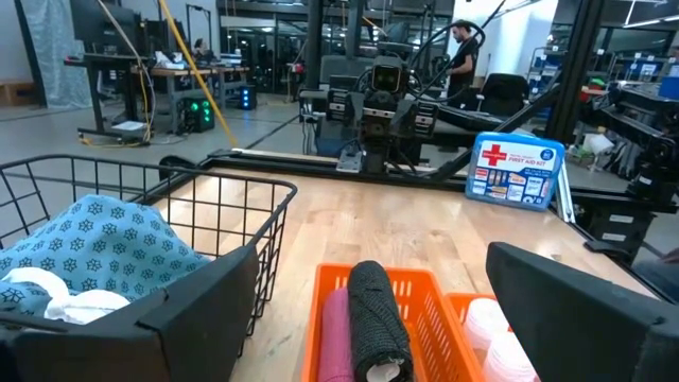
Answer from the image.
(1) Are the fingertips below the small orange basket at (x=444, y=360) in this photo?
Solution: No.
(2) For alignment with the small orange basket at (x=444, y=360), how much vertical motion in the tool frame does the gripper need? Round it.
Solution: Shift 16 cm down to line up.
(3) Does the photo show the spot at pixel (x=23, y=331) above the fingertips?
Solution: No.
